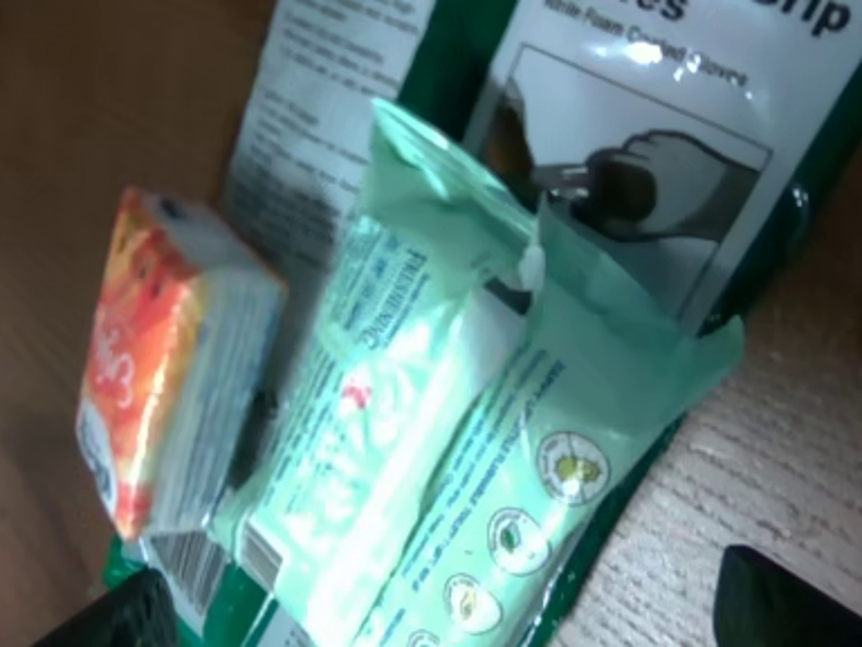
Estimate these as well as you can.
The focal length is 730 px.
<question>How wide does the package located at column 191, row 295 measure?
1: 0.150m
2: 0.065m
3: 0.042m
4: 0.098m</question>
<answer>3</answer>
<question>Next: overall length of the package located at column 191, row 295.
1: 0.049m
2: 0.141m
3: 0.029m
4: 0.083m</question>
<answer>4</answer>
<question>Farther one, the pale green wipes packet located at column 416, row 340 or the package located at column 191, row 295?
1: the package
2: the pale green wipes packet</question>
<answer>1</answer>
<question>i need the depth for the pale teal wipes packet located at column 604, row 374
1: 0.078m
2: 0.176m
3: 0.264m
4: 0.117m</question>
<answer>4</answer>
